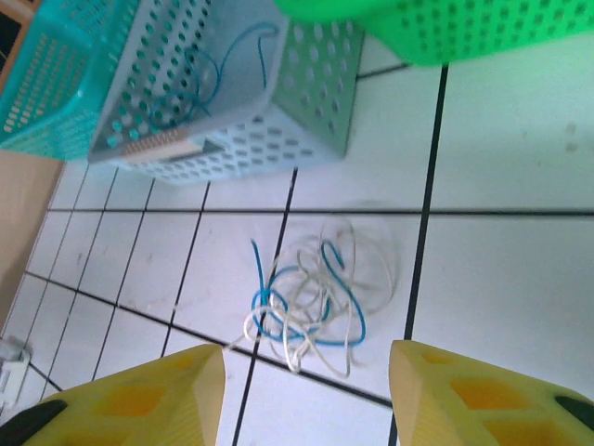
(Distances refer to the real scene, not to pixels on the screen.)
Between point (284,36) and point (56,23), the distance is 0.57 m.
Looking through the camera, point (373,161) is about 0.23 m away.
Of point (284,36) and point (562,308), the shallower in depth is point (562,308).
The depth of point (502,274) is 0.17 m.
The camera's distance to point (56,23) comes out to 0.56 m.
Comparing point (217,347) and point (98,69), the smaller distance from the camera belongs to point (217,347).
